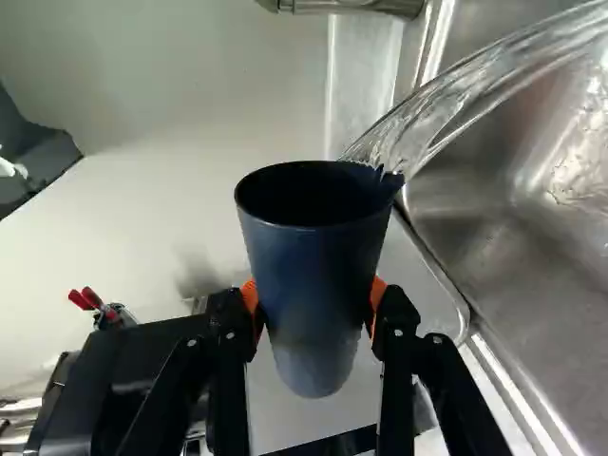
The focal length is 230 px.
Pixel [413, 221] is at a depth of 14 in.
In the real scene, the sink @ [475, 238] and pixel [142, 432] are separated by 15 in, point to point.
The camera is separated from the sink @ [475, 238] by 12 in.
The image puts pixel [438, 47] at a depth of 10 in.
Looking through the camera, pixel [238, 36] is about 13 in away.
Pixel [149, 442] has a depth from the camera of 3 in.
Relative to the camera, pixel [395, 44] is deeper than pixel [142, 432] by 10 in.
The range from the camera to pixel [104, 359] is 17 in.
